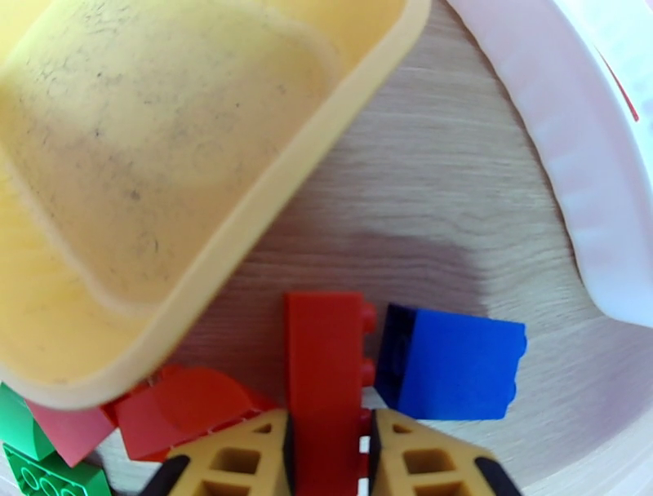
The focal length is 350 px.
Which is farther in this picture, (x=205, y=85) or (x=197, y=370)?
(x=205, y=85)

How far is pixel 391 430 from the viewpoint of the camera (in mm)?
76

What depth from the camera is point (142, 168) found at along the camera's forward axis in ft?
0.37

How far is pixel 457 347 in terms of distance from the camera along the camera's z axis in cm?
8.9

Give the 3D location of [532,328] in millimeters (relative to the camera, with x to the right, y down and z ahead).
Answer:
(86, 31, 124)

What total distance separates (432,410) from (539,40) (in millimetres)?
130

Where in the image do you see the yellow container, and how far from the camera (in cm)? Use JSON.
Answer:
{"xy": [164, 164], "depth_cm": 11.3}

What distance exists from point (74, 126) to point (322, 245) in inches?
4.90

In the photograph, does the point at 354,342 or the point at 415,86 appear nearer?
the point at 354,342

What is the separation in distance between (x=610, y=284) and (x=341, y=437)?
0.387 feet

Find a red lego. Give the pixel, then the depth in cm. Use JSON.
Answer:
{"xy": [325, 374], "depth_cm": 8.5}

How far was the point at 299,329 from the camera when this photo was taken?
0.09 m

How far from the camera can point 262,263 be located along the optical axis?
0.383ft

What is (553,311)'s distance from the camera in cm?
12.5

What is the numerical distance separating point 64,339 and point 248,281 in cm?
6.6

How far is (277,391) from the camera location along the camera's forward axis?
0.374 ft

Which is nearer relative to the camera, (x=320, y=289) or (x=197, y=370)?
(x=197, y=370)

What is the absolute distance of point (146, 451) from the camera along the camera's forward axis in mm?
74

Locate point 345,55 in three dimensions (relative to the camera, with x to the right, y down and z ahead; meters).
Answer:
(0.006, -0.076, 0.115)

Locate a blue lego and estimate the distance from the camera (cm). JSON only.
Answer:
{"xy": [453, 370], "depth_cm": 8.8}
